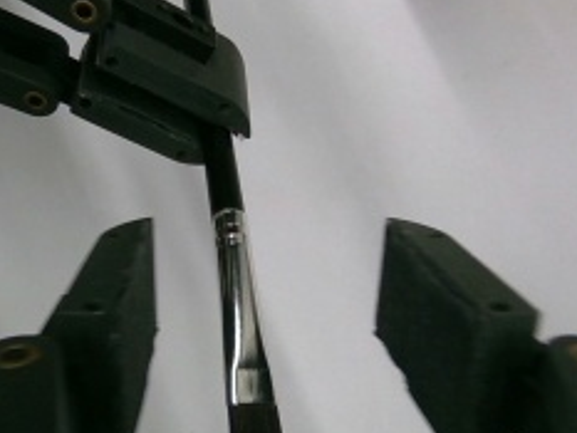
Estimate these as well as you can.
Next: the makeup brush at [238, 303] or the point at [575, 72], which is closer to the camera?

makeup brush at [238, 303]

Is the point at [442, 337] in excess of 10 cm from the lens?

No

